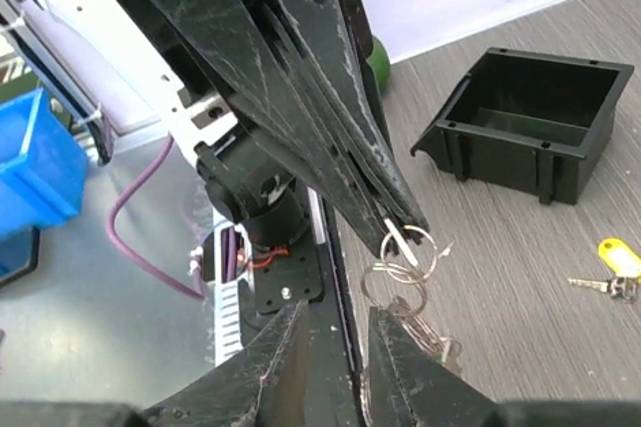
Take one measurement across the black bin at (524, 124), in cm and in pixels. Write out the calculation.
Physical span ≈ 13.1 cm
Opposite edges: (502, 184), (537, 54)
Span in pixels = √((537 − 502)² + (184 − 54)²) = 135 px
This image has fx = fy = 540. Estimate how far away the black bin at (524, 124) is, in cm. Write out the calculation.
Depth = focal length × physical span ÷ span in pixels = 540 × 13.1 ÷ 135 = 52.4 cm
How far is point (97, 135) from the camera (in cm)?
76.1
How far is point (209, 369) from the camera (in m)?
0.510
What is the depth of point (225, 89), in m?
0.188
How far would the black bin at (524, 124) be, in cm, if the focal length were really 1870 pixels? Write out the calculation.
Depth = focal length × physical span ÷ span in pixels = 1870 × 13.1 ÷ 135 = 181.5 cm
